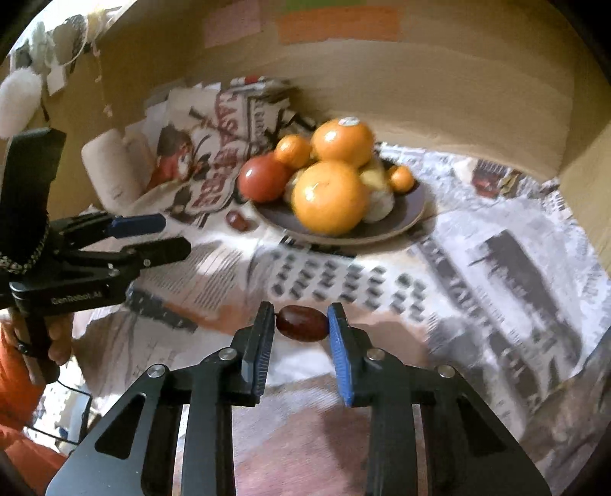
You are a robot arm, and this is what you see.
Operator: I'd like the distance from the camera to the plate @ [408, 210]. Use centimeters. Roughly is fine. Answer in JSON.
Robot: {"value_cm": 21}
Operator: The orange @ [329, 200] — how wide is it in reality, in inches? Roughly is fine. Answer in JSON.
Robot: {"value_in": 2}
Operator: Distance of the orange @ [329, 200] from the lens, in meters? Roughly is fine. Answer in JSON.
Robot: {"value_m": 0.17}
